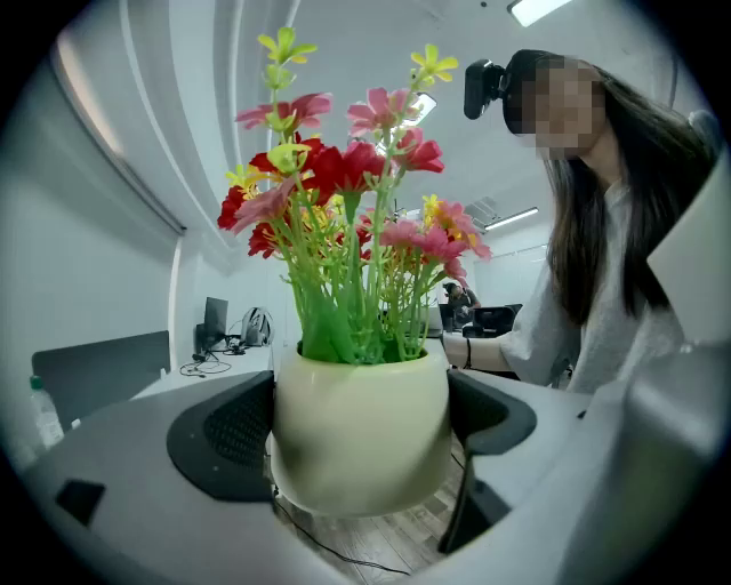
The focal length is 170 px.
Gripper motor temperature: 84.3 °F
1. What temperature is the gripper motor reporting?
The gripper motor is reporting 84.3 °F.
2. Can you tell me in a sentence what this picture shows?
A gripper's dark jaws are holding a pale pot of red, pink and yellow flowers in an office-like room, with a long-haired person standing nearby.
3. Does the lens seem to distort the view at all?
Yes, it's a fisheye-style view with curved lines and dark corners.
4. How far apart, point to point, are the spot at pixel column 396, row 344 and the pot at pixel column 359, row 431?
That's roughly 42mm.
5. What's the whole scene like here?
A pale pot of colourful flowers is held between two dark gripper jaws in the middle of the view. To the right is a person with long dark hair wearing something dark on their head, and behind are white walls, desks with equipment and ceiling lights. A bottle with a green cap stands at the far left.
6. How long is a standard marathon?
A standard marathon is 42.195 kilometres, or about 26.2 miles.
